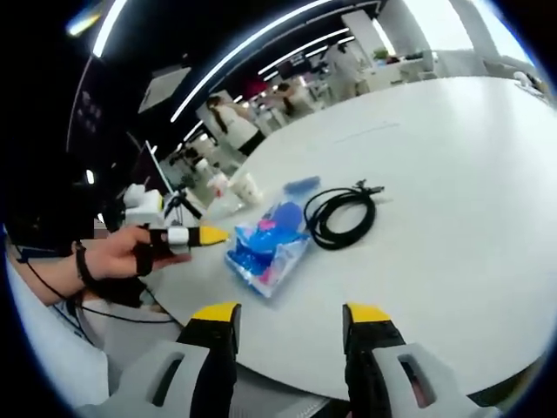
Relative to the camera, the spot at pixel [194, 97] sits at a depth of 131.7 inches.
The estimated depth of the spot at pixel [199, 78] from the camera is 110.1 inches.
The spot at pixel [383, 131] has a depth from the camera of 15.7 inches.
The distance from the camera to the spot at pixel [248, 243] is 11.4 inches.
Checking the spot at pixel [350, 233] against the spot at pixel [263, 115], the farther from the camera turns out to be the spot at pixel [263, 115].
Measured point to point, the spot at pixel [263, 115] and the spot at pixel [199, 78] are 69.2 inches apart.
